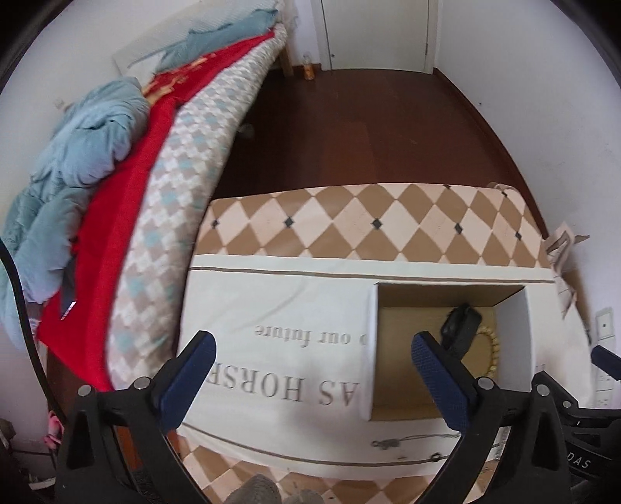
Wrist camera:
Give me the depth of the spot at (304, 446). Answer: 20.7 cm
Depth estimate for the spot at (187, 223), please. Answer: 38.8 cm
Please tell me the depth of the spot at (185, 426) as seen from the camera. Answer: 22.6 cm
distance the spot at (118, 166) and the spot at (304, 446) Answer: 69.0 cm
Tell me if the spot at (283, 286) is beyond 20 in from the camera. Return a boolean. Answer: false
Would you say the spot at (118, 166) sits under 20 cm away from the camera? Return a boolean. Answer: false
